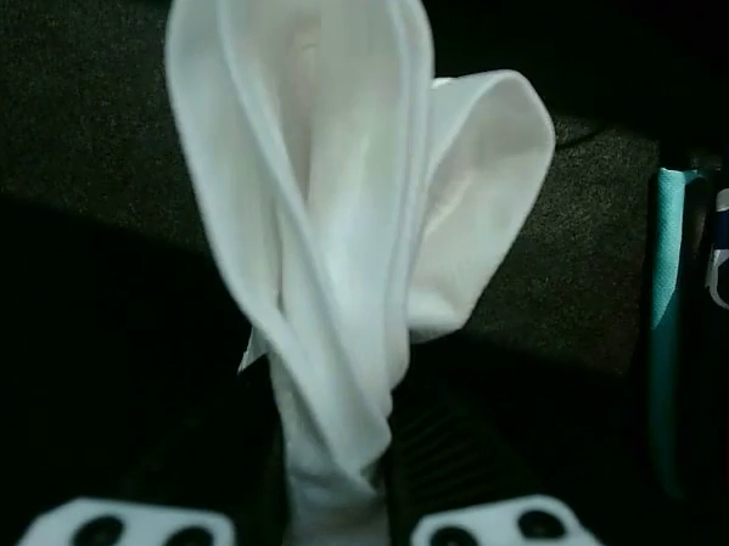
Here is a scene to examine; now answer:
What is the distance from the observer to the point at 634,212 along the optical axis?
25.8 cm

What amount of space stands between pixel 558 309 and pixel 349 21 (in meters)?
0.179

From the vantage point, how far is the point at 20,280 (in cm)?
26.4

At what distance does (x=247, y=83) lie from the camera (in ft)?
0.416

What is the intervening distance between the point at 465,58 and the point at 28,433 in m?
0.276

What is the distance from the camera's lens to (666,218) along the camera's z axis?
0.815ft

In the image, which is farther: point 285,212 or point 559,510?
point 285,212

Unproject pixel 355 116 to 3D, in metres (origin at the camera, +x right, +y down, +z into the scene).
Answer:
(-0.002, -0.038, 0.135)

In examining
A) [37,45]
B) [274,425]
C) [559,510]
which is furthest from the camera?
[37,45]

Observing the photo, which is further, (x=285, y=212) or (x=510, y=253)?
(x=510, y=253)

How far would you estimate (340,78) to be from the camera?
0.440 feet

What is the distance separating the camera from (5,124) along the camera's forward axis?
0.257 meters

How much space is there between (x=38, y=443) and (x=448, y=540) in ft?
0.830

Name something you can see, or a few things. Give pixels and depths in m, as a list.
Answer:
- white shirt (335,221): 0.135 m

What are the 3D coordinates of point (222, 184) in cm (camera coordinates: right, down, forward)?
(-3.4, -2.1, 13.1)

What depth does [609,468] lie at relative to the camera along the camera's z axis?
0.267m

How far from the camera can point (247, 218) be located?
0.434ft

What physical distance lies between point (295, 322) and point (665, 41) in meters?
0.229
